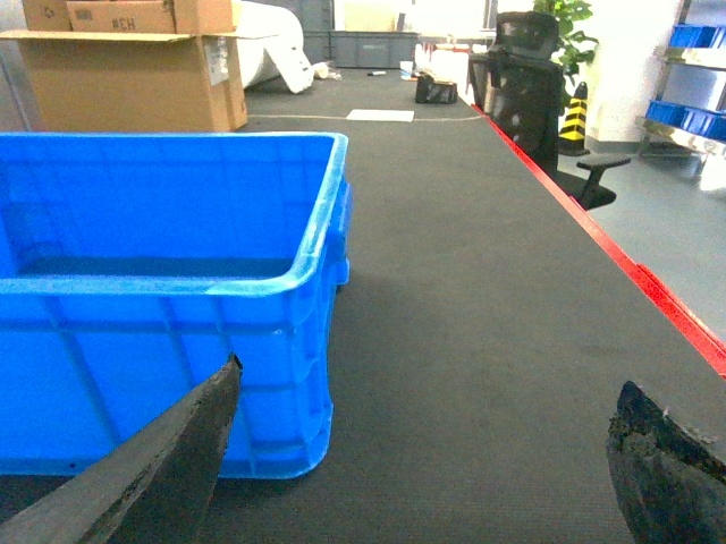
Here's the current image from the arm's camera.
foreground pick, the surface at <489, 211> vs the surface at <380, 128> ... The surface at <489, 211>.
closest to lens, the surface at <436, 193> or the surface at <601, 357> ... The surface at <601, 357>.
the surface at <376, 391> distance from the surface at <436, 193> ... 54.4 cm.
camera range to the surface at <467, 449> ... 34.9 cm.
larger camera distance the surface at <376, 391> or the surface at <373, 237> ... The surface at <373, 237>.
distance between the surface at <373, 237> and the surface at <467, 449> ... 39.6 cm.
Euclidean the surface at <601, 357>–the surface at <489, 211> ... 39.5 cm.
